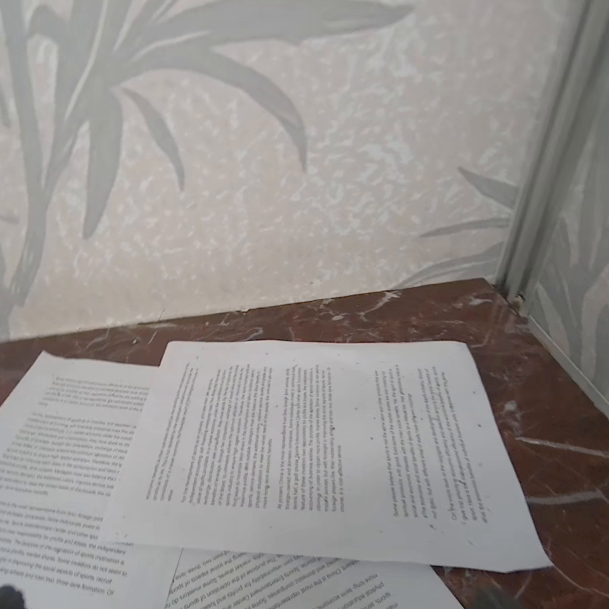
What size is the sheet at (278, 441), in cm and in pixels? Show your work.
Actual size ≈ 29.6 cm
Edge pixels: (136, 430), (508, 459)
Apparent size = √((508 − 136)² + (459 − 430)²) = 373 px
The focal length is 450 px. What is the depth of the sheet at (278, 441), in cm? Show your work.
Distance from the camera = focal length × actual size / apparent size = 450 × 29.6 / 373 = 35.7 cm
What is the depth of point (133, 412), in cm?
41.1
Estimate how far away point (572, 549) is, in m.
0.29
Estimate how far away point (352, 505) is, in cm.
32.2
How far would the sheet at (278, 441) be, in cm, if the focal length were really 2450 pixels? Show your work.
Distance from the camera = focal length × actual size / apparent size = 2450 × 29.6 / 373 = 194.4 cm
